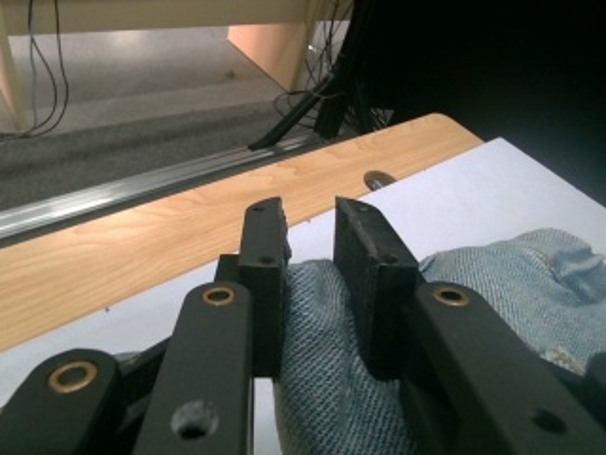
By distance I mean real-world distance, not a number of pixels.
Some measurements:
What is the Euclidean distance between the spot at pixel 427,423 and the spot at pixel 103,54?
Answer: about 213.5 cm
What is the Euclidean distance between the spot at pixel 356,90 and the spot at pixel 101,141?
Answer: about 96.3 cm
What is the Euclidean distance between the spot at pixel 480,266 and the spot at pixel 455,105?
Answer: about 128.1 cm
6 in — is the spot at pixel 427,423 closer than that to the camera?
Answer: yes
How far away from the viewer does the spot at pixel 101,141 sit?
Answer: about 140.6 cm
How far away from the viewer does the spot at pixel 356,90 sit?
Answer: about 158.6 cm
